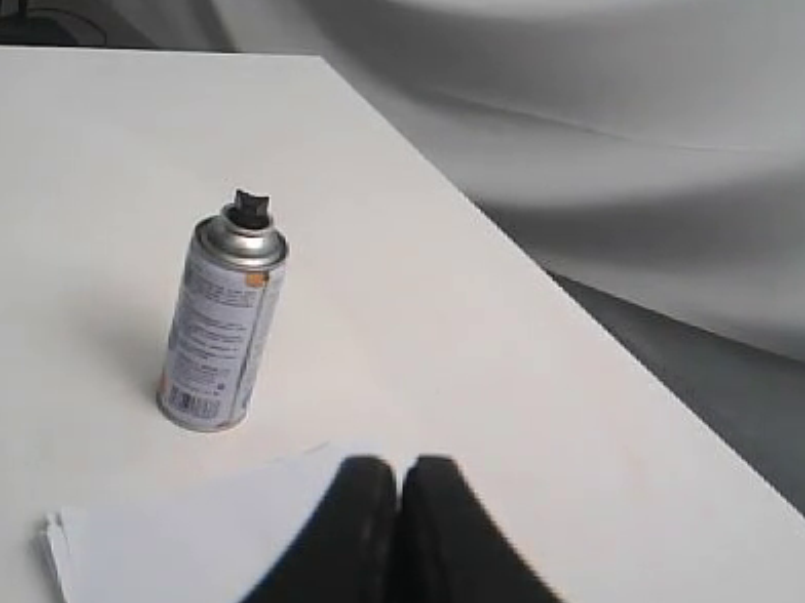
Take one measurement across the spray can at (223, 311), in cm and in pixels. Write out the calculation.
Physical size ≈ 5.4 cm
Endpoints: (179, 301), (269, 323)
Size in the image = √((269 - 179)² + (323 - 301)²) = 93 px
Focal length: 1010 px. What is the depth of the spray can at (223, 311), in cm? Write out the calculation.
Distance = focal length × physical size / size in the image = 1010 × 5.4 / 93 = 58.6 cm
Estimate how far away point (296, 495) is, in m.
0.61
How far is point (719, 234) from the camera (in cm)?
105.8
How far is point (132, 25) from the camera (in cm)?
206.0
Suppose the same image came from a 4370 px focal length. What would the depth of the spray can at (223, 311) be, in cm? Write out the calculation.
Distance = focal length × physical size / size in the image = 4370 × 5.4 / 93 = 253.7 cm
